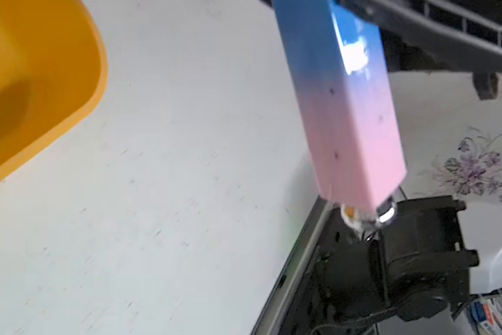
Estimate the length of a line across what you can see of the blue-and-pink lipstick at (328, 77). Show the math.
True span ~ 2.5 cm
Opposite edges: (293, 86), (385, 63)
Span in the image = sqrt((385 - 293)**2 + (86 - 63)**2) = 95 px
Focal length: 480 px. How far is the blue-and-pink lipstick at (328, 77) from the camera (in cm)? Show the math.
Distance from the camera = focal length * true span / span in the image = 480 * 2.5 / 95 = 12.6 cm
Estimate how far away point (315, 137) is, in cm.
13.2
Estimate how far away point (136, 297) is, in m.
0.324
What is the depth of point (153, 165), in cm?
38.5
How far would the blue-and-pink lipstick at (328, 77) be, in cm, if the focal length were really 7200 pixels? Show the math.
Distance from the camera = focal length * true span / span in the image = 7200 * 2.5 / 95 = 189.5 cm
